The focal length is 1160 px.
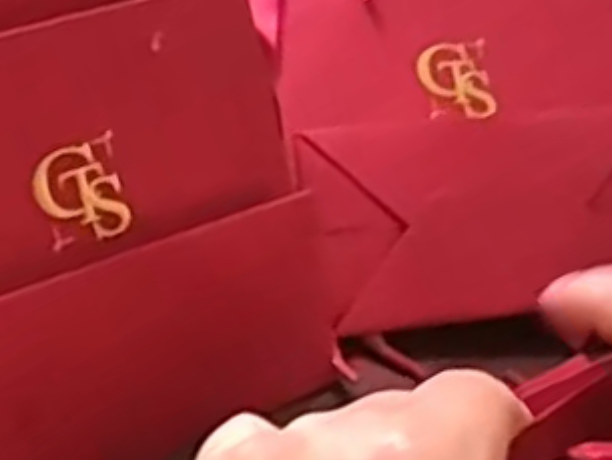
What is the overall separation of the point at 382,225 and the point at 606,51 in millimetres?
128

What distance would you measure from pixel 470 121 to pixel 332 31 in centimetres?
6.1

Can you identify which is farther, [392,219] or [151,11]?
[392,219]

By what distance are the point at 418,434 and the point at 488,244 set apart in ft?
0.57

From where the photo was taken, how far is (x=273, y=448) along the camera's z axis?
269 mm

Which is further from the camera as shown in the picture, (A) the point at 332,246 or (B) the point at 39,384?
(A) the point at 332,246

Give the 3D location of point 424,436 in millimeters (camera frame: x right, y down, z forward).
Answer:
(25, 44, 256)

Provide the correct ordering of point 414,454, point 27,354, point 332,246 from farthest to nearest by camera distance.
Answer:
point 332,246 → point 27,354 → point 414,454

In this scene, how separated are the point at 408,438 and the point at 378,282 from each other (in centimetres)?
15.3

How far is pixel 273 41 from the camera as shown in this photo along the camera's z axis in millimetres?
429

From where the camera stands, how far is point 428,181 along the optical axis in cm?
42.1

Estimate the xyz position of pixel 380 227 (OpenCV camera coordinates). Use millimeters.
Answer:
(26, -1, 411)

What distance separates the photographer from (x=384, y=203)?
41.3 centimetres

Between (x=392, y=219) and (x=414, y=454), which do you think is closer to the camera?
(x=414, y=454)

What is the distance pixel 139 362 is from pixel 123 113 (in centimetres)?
7.6

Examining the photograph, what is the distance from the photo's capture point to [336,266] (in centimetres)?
40.3

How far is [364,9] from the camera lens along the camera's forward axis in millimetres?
442

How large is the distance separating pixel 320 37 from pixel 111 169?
0.12 m

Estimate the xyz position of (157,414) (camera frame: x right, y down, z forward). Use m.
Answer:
(-0.046, 0.057, 0.360)

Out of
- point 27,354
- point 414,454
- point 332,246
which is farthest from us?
point 332,246

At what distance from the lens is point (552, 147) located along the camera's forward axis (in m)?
0.44

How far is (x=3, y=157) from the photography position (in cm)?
33.0

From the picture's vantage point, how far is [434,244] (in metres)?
0.41
